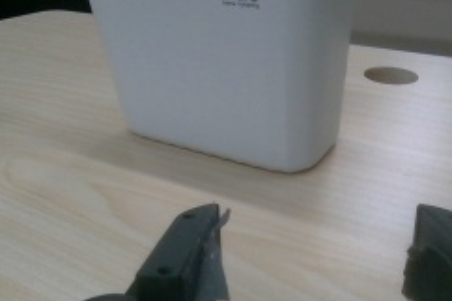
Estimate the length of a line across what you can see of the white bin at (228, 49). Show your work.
True span ≈ 14.0 cm
Edge pixels: (114, 76), (342, 76)
Span in pixels = 342 - 114 = 228 px
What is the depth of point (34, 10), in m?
1.317
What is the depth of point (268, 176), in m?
0.239
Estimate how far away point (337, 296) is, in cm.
16.7
